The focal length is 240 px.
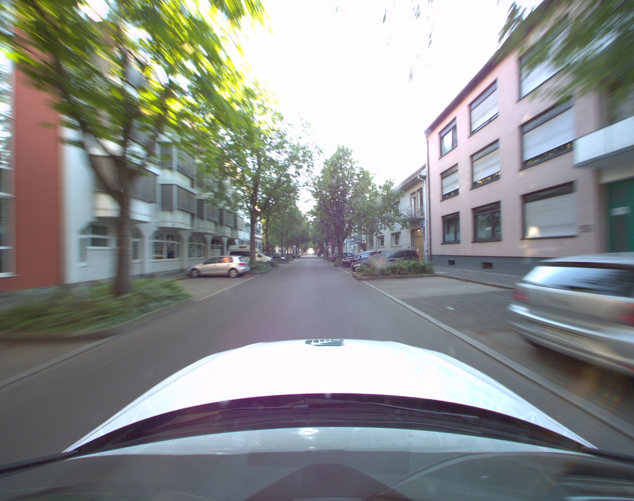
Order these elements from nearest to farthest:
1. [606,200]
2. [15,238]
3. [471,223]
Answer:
[606,200] < [15,238] < [471,223]

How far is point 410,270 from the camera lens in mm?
13434

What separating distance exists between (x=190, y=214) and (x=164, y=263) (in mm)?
4251

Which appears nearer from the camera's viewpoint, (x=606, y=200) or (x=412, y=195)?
(x=606, y=200)

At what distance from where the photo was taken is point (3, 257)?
33.0 feet

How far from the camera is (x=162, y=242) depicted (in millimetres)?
17408

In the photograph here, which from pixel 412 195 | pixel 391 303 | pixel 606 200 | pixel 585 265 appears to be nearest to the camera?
pixel 585 265

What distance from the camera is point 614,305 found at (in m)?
2.47

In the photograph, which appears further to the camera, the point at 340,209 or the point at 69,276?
the point at 340,209

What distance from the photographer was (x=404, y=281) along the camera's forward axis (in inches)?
452

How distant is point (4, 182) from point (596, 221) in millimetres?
22686

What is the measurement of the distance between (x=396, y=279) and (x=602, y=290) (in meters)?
9.78

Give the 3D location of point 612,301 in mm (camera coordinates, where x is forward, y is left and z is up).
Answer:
(2445, -3004, -534)

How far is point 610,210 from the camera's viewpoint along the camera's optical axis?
7.57 m

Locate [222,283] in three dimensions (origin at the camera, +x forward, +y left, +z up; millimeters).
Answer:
(13056, 5434, -1875)

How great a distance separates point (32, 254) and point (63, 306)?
7.26 m

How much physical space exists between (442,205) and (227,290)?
14817 millimetres

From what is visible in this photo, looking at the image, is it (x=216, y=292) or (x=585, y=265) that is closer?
(x=585, y=265)

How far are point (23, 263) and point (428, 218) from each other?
22.0 metres

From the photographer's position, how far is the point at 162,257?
17.4 m

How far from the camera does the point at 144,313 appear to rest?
18.9 ft

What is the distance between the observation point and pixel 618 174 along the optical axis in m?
7.22

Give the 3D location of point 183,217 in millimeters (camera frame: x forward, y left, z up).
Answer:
(17619, 10255, 2320)
